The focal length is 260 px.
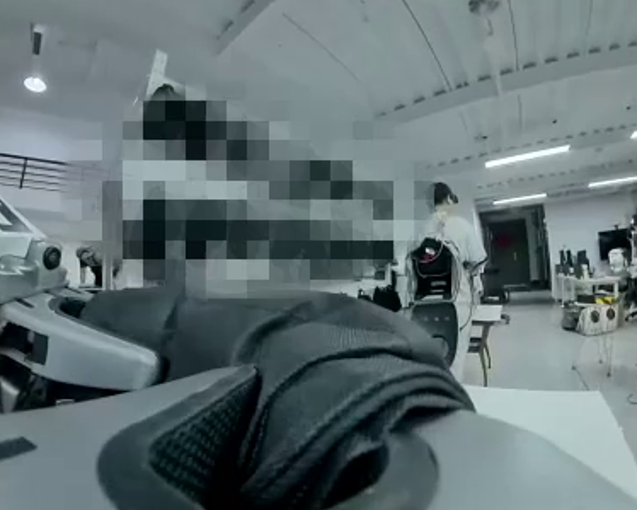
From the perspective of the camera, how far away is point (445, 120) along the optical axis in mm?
2908

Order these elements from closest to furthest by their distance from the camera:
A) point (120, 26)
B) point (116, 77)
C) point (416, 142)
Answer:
1. point (120, 26)
2. point (116, 77)
3. point (416, 142)

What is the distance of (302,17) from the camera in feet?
4.780

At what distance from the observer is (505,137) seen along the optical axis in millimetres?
3271

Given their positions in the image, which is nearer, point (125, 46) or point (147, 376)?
point (147, 376)

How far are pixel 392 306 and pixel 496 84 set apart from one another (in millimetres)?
2219

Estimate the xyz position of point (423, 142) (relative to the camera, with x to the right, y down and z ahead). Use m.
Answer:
(1.574, -1.622, 3.523)

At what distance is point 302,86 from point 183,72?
1.148 metres

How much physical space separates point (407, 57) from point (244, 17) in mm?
1428

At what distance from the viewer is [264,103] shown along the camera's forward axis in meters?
2.430

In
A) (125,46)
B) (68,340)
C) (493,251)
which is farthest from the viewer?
(493,251)

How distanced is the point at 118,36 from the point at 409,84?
2660mm

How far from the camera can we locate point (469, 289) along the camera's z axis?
156.0 centimetres

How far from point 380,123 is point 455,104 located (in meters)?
0.869

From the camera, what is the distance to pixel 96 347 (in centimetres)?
10.7

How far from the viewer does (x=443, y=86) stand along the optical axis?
2.285m

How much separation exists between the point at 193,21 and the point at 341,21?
3.615 ft

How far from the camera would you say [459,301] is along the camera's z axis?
1.524 meters

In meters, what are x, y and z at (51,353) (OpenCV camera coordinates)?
(-0.145, 0.059, 0.093)

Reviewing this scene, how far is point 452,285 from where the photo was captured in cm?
151.3

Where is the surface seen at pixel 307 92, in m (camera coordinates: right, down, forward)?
(-0.074, -1.652, 2.352)

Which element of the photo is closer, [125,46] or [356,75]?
[125,46]

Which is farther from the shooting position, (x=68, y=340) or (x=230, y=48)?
(x=230, y=48)
